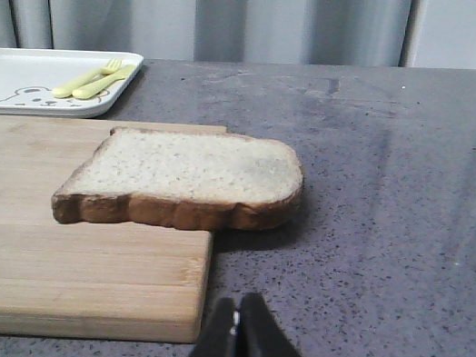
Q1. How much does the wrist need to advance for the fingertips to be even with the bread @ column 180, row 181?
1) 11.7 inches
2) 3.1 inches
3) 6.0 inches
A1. 3)

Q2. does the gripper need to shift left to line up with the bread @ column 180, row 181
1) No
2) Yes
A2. 2)

